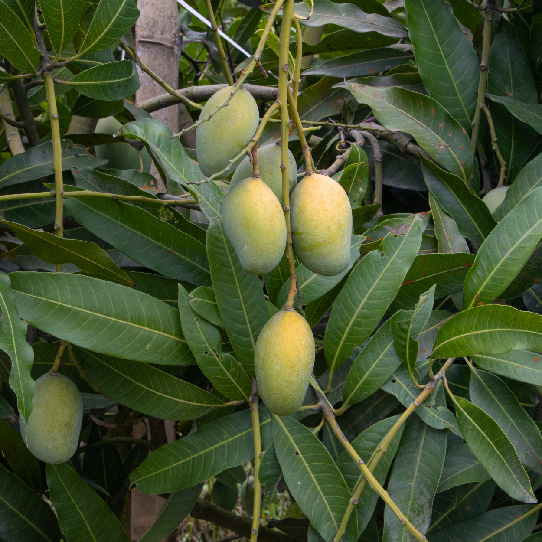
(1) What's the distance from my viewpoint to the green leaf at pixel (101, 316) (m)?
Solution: 0.772 m
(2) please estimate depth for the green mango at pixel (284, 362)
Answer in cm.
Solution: 68.2 cm
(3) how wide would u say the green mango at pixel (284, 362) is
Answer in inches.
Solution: 2.3 in
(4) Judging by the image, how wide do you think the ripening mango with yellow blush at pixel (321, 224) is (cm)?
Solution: 5.7 cm
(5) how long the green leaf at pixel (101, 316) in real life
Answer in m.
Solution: 0.200 m
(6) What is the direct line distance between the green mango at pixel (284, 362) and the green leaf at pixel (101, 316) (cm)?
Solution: 21.9 cm
